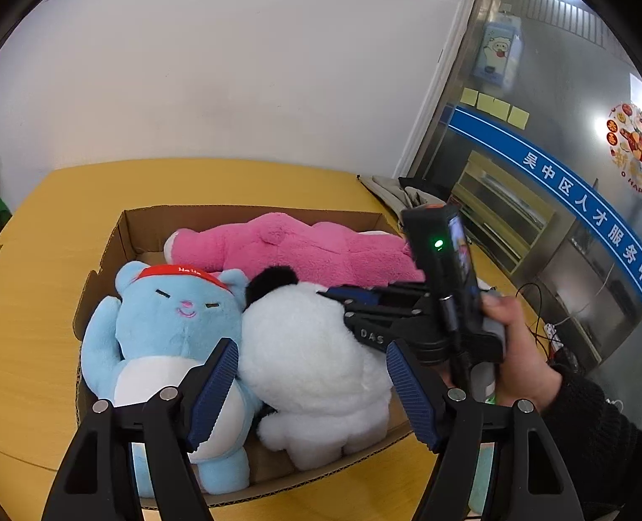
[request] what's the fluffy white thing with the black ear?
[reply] it's a stuffed toy that looks like a panda.
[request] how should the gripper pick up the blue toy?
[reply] squeeze it gently around its soft middle and lift it straight up so it clears the cardboard sides.
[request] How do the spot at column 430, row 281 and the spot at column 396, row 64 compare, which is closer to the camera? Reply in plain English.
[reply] Of the spot at column 430, row 281 and the spot at column 396, row 64, the camera is closer to the spot at column 430, row 281.
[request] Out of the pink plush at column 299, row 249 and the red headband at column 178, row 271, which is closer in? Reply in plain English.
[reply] Between the red headband at column 178, row 271 and the pink plush at column 299, row 249, the nearer to the camera turns out to be the red headband.
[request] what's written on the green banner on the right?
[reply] the banner is actually blue, with white chinese characters
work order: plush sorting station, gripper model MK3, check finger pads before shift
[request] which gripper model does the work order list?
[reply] the work order lists gripper model MK3.
